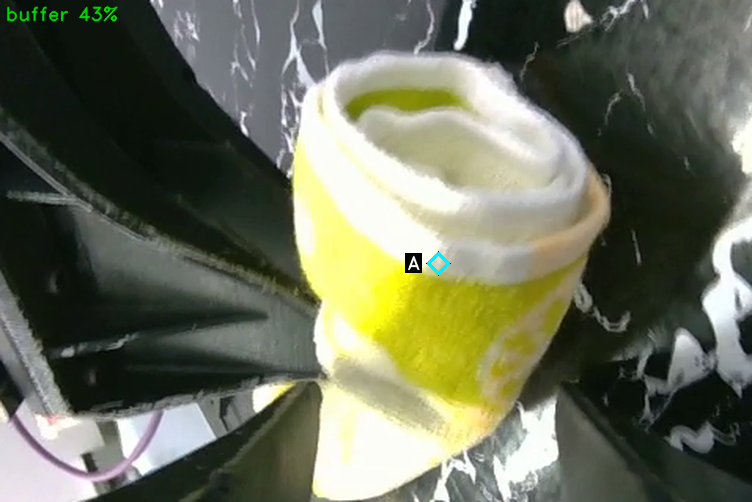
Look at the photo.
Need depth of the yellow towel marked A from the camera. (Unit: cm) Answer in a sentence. The distance from the camera to the yellow towel marked A is 9.7 centimeters.
